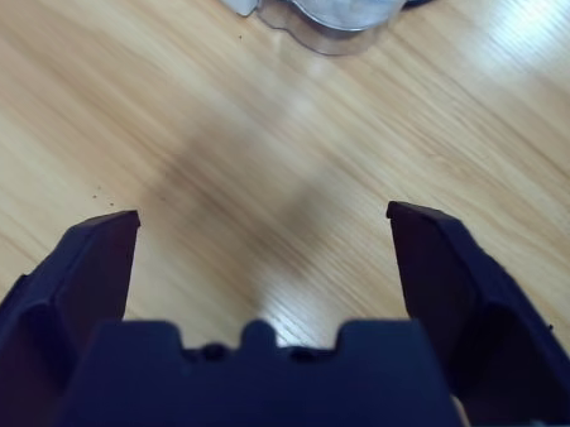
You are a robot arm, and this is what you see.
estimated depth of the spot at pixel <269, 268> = 21.0 centimeters.
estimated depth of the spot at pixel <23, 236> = 19.4 centimeters.
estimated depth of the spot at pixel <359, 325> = 5.8 centimeters.
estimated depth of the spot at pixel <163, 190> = 20.7 centimeters.
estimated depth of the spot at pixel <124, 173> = 20.5 centimeters.
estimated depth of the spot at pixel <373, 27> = 21.3 centimeters.
